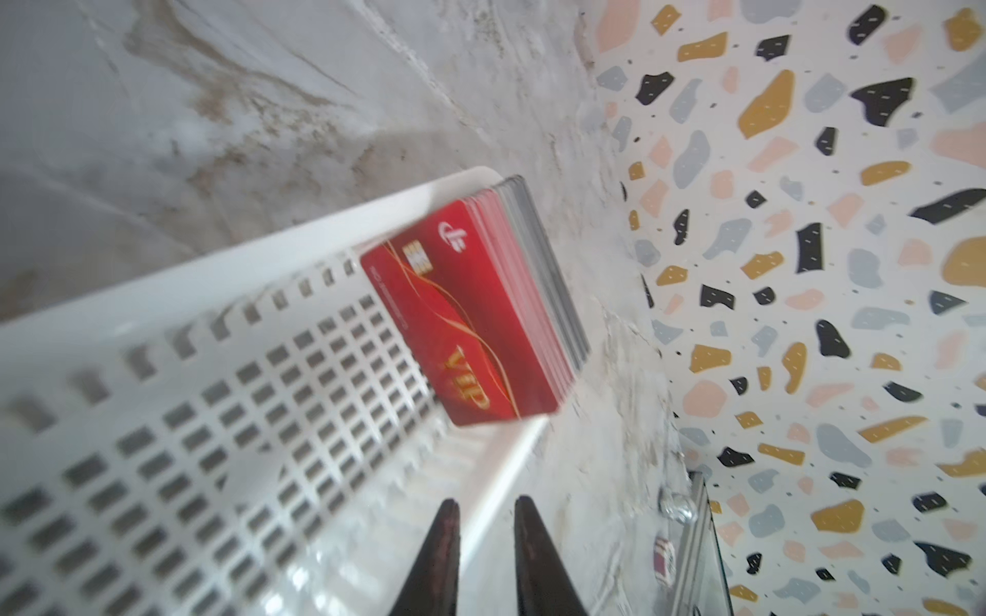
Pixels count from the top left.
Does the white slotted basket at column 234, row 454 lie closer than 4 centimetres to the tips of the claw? No
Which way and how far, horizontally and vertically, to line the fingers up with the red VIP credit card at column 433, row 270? 2.0 centimetres left, 4.5 centimetres up
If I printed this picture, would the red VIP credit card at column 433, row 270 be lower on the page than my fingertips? No
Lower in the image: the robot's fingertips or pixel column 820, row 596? Pixel column 820, row 596
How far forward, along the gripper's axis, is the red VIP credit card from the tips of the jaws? Around 6.1 centimetres
